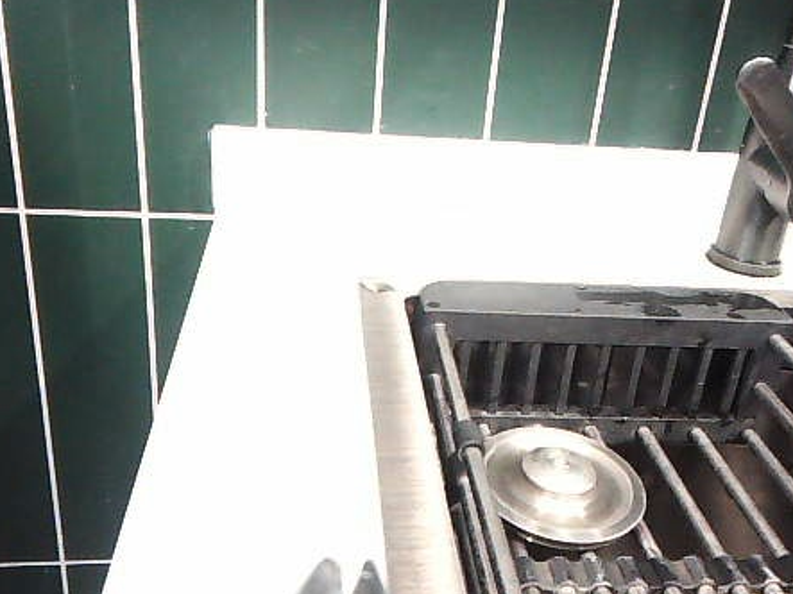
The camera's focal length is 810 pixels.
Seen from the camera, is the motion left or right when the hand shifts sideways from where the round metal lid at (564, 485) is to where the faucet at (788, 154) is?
Right

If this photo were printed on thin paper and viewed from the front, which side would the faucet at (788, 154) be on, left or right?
Right

